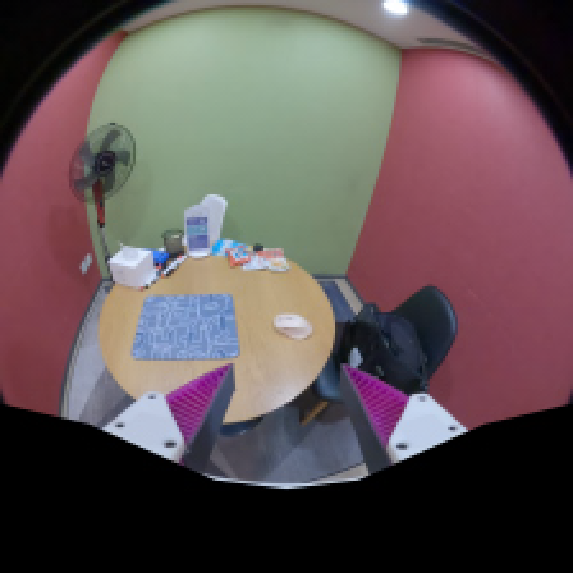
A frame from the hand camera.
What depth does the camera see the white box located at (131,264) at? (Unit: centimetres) 61.0 cm
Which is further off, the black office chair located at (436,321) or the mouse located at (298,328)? The black office chair
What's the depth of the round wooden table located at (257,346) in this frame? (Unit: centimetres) 58.0 cm
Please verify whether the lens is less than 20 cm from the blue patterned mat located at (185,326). No
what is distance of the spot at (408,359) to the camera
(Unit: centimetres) 70.6 cm
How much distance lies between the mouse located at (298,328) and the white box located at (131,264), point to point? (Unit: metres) 0.579 m
